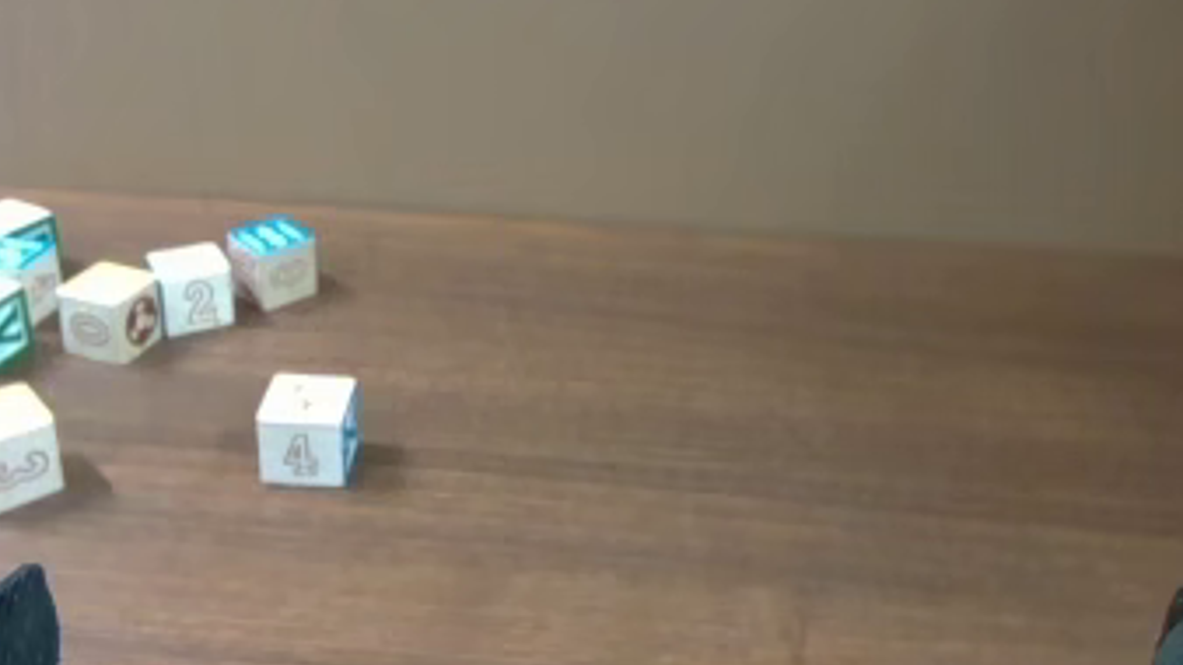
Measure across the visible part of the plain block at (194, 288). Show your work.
Real span ~ 3.9 cm
Opposite edges: (187, 245), (201, 331)
Span in the image = sqrt((201 - 187)**2 + (331 - 245)**2) = 87 px
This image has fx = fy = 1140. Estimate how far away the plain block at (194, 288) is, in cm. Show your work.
Depth = focal length * real span / span in the image = 1140 * 3.9 / 87 = 51.1 cm
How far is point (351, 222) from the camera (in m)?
0.62
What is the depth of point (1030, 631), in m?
0.37
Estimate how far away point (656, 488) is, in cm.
42.3
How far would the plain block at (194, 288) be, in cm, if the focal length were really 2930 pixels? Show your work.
Depth = focal length * real span / span in the image = 2930 * 3.9 / 87 = 131.3 cm
